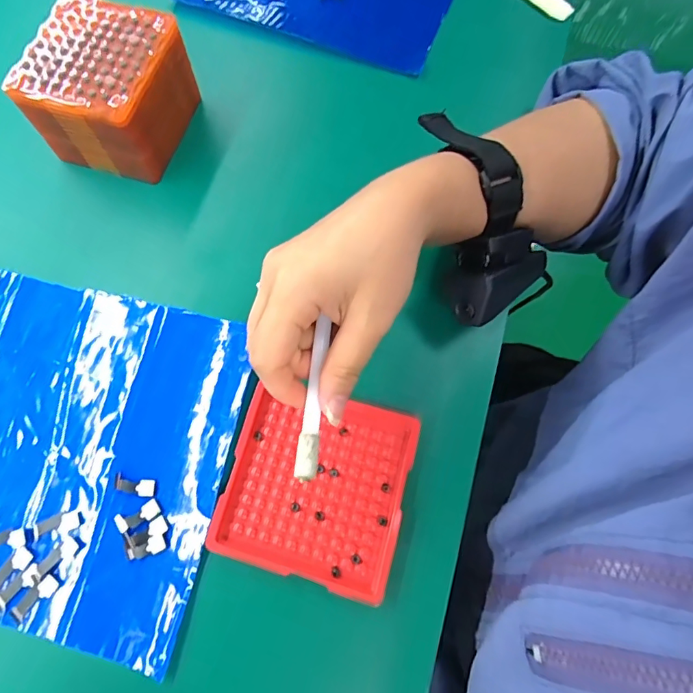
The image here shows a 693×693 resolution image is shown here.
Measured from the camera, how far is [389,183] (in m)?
0.234

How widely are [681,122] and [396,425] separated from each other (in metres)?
0.227

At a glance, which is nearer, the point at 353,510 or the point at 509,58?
the point at 353,510

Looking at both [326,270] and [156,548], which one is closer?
[326,270]

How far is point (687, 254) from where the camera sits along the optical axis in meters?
0.242

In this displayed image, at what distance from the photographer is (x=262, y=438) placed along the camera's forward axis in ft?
0.931

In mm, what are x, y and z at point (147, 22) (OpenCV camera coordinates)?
(-130, -212, 287)

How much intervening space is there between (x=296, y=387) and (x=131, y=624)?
0.532 ft

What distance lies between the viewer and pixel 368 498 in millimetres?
275

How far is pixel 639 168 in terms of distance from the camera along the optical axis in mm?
283

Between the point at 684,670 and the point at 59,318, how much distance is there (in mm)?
358

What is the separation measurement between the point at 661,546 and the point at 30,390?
0.344m

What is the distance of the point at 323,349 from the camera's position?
23.7 cm

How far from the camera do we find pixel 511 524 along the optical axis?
0.271 meters

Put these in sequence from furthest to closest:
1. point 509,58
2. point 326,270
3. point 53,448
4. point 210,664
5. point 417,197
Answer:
point 509,58
point 53,448
point 210,664
point 417,197
point 326,270

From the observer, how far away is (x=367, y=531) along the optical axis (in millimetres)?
270

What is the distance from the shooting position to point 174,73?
1.014 ft

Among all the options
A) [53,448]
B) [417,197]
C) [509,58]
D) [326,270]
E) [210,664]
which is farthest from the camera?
[509,58]

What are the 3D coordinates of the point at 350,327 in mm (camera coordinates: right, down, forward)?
(1, -9, 217)

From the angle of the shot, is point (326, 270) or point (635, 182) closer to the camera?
point (326, 270)

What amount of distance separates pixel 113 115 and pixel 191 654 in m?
0.308

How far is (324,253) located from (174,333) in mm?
144

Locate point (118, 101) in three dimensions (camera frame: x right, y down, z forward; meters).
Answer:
(-0.139, -0.149, 0.269)
